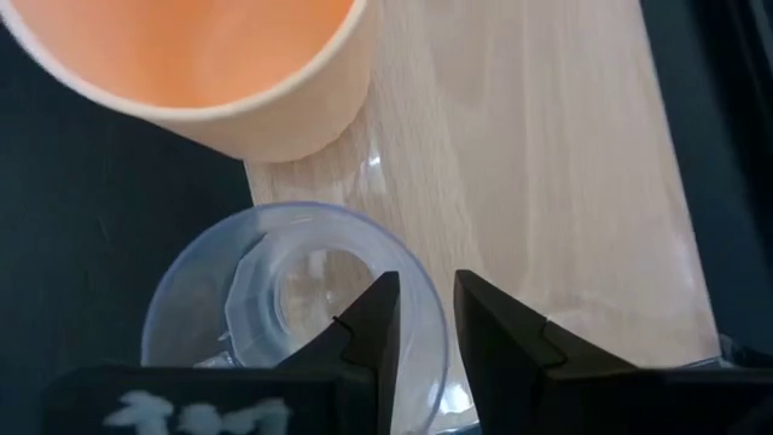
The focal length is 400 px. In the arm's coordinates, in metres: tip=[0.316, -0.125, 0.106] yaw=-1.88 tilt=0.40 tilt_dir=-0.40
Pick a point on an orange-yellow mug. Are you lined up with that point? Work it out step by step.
Orange-yellow mug: at (205, 62)
Spot straight below the gripper: (408, 269)
Error right in the image: about -0.087 m
Error up in the image: about 0.088 m
Image right, in the arm's axes = (cos(yaw), sin(yaw)) = (cos(-1.88), sin(-1.88)) = (-0.304, -0.953)
Image up, in the arm's axes = (-sin(yaw), cos(yaw)) = (0.953, -0.304)
Move = error right * image right + error up * image up = -0.087 * (-0.304, -0.953) + 0.088 * (0.953, -0.304) = (0.110, 0.056) m
New position = tip + move = (0.316, -0.125) + (0.110, 0.056) = (0.426, -0.069) m
Distance to move = sqrt(0.110^2 + 0.056^2) = 0.123 m
Lined up (within 0.02 m)? 0.123 >= 0.02, so no
